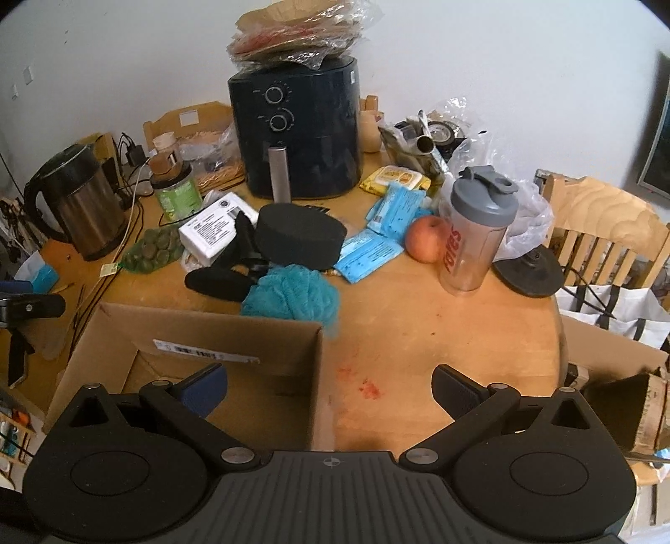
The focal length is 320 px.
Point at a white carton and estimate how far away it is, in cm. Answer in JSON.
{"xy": [215, 228], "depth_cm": 49.8}
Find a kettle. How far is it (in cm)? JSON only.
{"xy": [79, 201], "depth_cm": 47.7}
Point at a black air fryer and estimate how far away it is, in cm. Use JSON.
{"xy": [297, 130], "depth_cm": 49.4}
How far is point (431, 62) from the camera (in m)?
0.628
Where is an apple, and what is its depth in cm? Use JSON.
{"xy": [425, 239], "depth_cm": 46.0}
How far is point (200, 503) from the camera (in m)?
0.044
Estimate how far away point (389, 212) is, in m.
0.534
